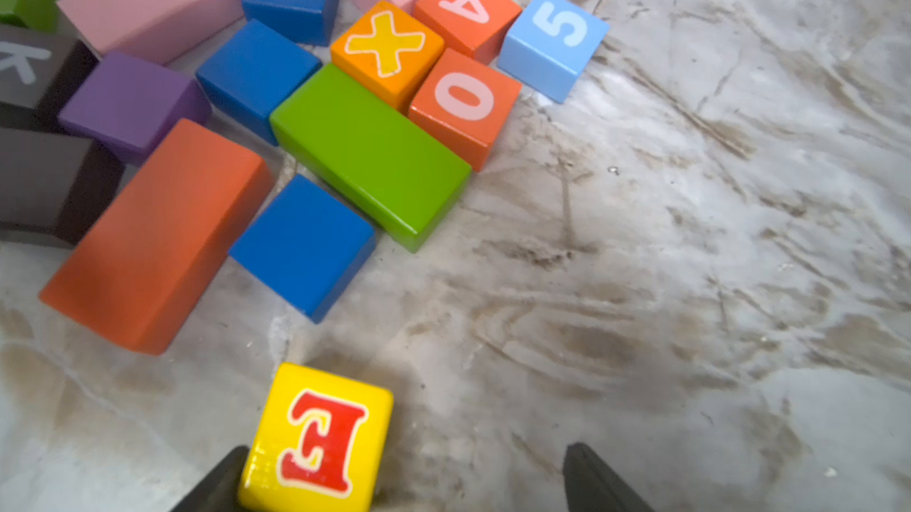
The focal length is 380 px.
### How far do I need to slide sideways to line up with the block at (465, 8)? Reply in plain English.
Estimate: 18 mm right.

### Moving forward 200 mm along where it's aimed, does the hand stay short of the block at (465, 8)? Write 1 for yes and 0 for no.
0

